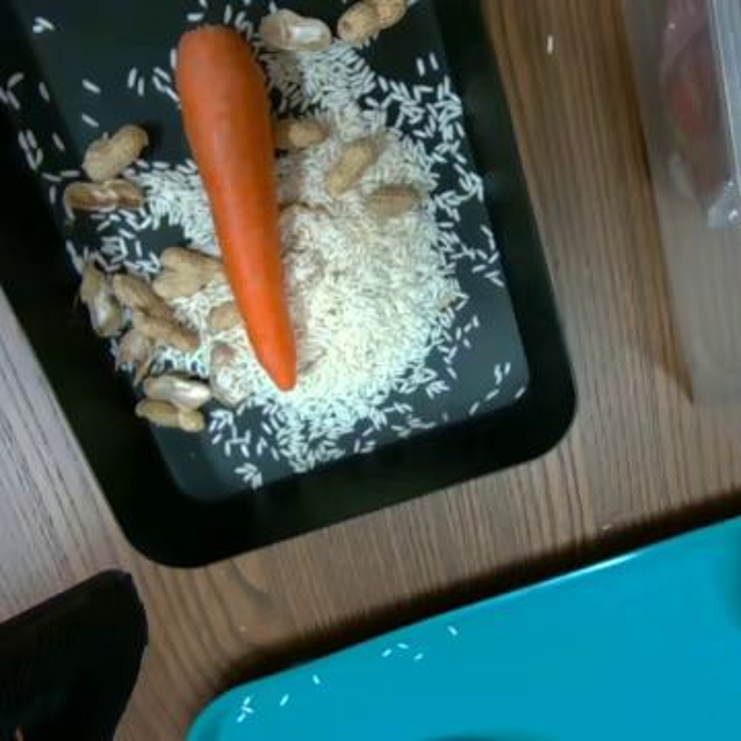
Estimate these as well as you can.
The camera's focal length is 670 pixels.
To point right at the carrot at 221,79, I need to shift 8.3 cm left and 6.2 cm up.
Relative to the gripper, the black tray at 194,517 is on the left.
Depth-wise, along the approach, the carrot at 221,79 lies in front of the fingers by 17.7 cm.
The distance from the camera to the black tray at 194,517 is 29.0 cm.
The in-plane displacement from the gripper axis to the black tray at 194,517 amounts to 11.7 cm left and 11.2 cm down.
